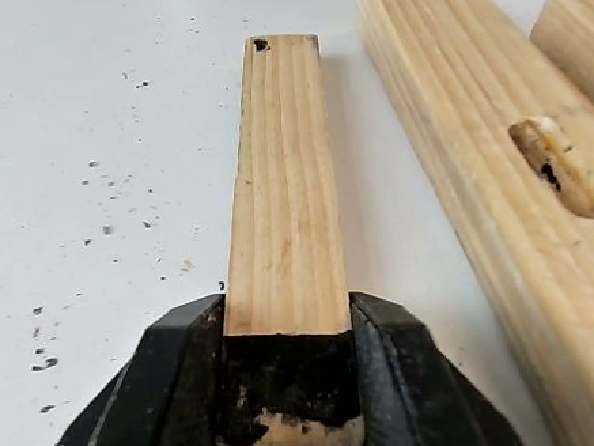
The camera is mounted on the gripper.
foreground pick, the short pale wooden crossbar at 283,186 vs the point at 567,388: The point at 567,388
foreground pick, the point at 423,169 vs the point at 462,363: The point at 462,363
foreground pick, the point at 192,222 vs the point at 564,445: The point at 564,445
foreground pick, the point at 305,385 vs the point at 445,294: The point at 305,385
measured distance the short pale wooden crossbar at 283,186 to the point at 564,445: 8.7cm
